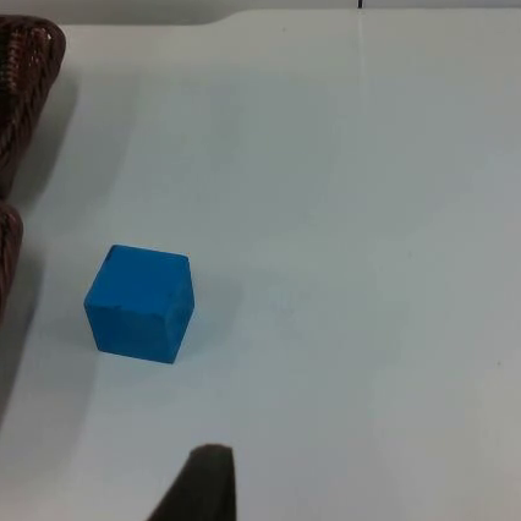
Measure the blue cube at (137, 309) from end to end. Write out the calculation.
Actual size ≈ 6.8 cm
Edges: (130, 356), (148, 250)
Size in pixels = √((148 - 130)² + (356 - 250)²) = 108 px
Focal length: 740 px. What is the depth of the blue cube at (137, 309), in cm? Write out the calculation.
Depth = focal length × actual size / size in pixels = 740 × 6.8 / 108 = 46.6 cm
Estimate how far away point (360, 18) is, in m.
0.719
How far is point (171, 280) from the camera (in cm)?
44.7
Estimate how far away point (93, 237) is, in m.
0.537
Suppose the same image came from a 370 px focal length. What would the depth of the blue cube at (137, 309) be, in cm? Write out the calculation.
Depth = focal length × actual size / size in pixels = 370 × 6.8 / 108 = 23.3 cm
